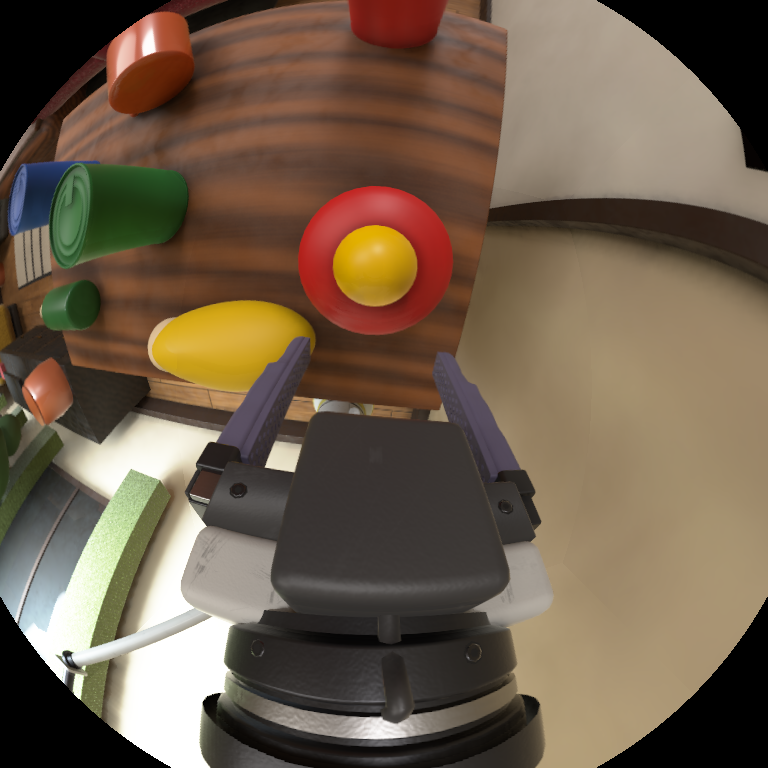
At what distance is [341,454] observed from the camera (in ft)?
0.135

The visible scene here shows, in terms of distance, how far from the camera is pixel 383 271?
0.115 m

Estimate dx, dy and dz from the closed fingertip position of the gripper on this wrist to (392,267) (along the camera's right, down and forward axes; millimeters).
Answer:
(11, -36, -52)

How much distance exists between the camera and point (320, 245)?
0.437 ft

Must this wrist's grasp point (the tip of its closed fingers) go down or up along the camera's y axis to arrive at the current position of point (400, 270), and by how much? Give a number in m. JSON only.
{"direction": "up", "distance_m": 0.036}

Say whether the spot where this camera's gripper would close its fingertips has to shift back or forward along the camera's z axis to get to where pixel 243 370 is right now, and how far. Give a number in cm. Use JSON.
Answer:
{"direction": "forward", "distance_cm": 2.8}

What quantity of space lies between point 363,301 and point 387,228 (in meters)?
0.041

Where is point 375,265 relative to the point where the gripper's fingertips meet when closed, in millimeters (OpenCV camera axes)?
(3, -36, -55)

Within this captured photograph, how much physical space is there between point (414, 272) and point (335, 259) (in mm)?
41

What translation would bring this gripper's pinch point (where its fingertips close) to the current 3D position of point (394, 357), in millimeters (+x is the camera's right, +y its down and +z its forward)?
(18, -10, 113)

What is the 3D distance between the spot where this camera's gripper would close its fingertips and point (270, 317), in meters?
0.102

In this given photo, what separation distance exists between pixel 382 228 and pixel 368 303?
0.133 ft

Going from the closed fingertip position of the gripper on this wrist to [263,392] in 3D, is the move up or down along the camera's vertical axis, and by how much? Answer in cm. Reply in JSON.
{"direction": "down", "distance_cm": 2.2}

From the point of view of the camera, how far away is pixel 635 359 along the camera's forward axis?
21.8cm

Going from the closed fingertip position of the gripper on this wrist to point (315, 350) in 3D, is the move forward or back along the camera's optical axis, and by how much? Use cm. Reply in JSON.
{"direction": "forward", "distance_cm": 10.6}

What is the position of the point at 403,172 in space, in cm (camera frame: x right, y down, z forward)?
(1.7, -18.8, 18.3)

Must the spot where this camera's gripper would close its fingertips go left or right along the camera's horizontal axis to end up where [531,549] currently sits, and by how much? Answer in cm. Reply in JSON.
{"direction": "right", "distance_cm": 4.2}

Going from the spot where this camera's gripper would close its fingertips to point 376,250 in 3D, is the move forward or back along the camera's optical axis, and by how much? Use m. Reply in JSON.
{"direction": "back", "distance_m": 0.056}

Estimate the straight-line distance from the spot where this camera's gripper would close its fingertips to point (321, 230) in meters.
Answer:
0.084

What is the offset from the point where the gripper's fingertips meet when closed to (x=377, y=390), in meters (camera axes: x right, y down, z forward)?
(-0.001, 0.025, 0.135)
